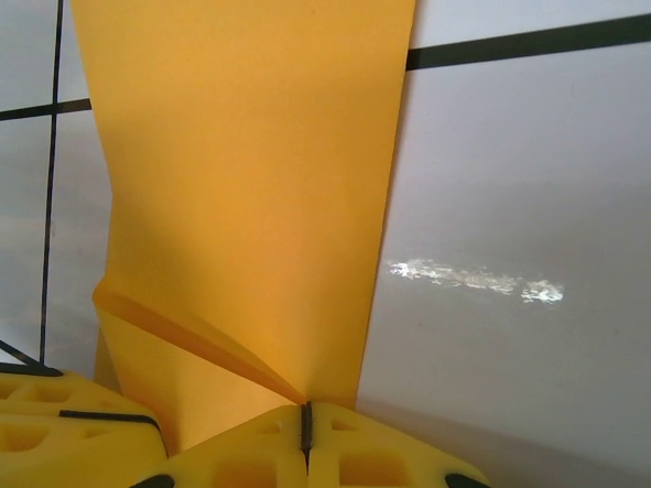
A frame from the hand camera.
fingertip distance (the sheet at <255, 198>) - 5 cm
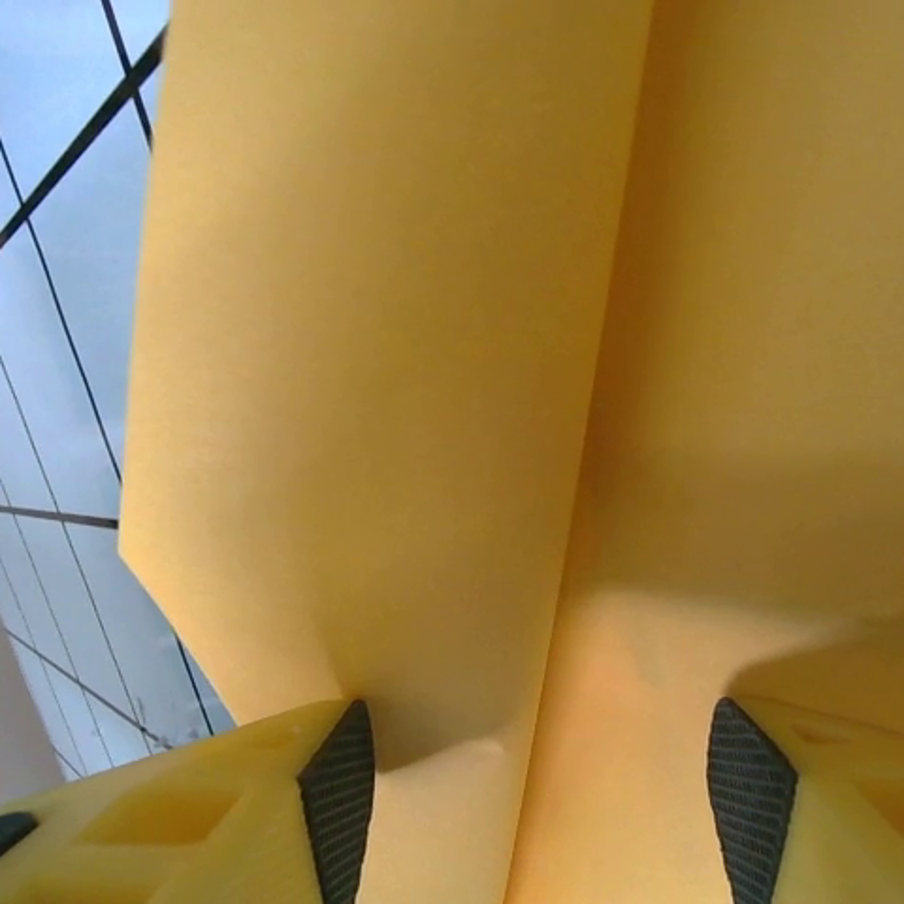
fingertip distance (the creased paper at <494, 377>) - 4 cm
